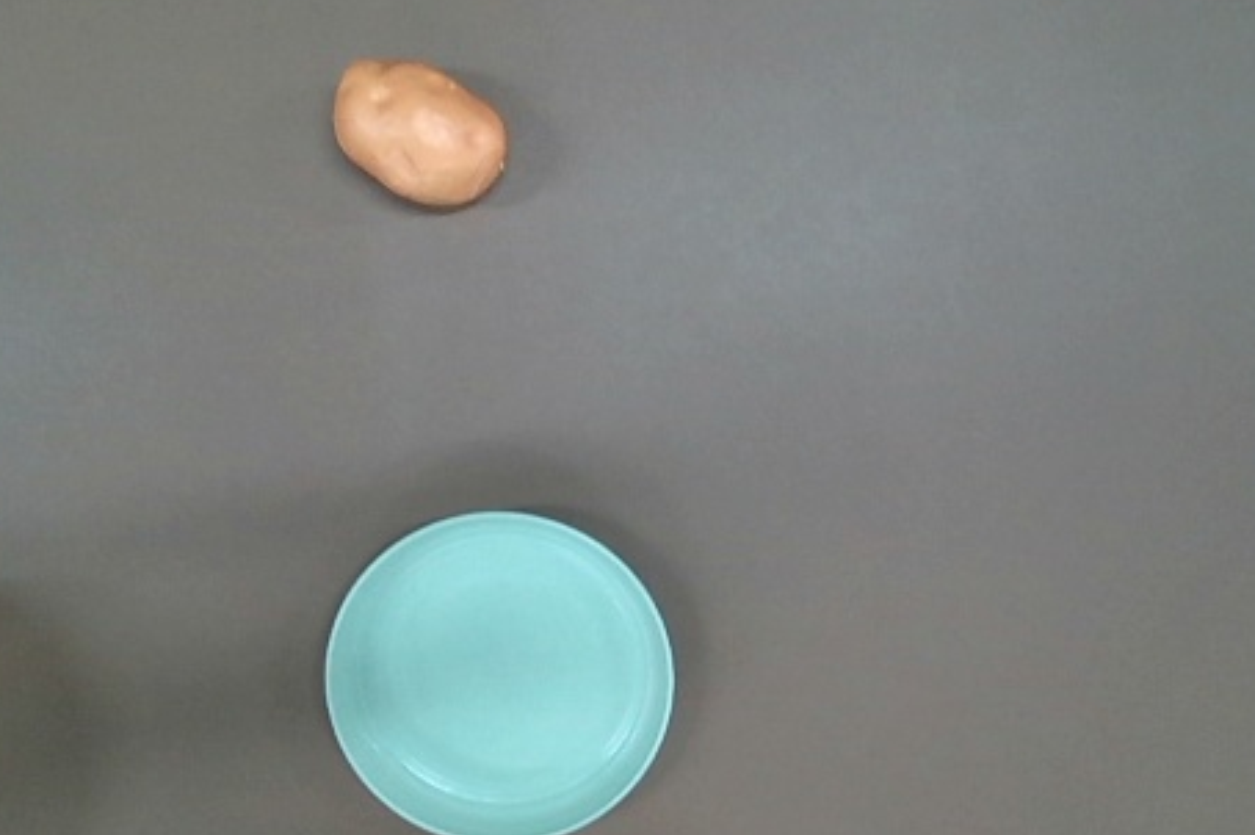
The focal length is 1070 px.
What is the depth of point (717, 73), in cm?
58.9
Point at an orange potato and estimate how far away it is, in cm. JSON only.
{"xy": [421, 131], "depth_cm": 53.9}
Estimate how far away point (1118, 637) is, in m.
0.643
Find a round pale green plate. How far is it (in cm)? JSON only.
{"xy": [498, 681], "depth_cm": 62.8}
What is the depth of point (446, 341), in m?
0.607
